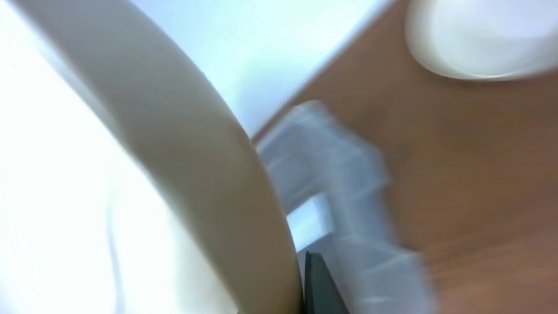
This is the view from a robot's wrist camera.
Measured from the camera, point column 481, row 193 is 34.1 cm away.
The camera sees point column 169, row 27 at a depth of 51.6 cm.
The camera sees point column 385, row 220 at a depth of 42.7 cm.
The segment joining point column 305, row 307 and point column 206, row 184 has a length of 3.2 cm.
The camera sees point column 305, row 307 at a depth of 6.6 cm.
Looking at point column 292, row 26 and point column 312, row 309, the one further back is point column 292, row 26.
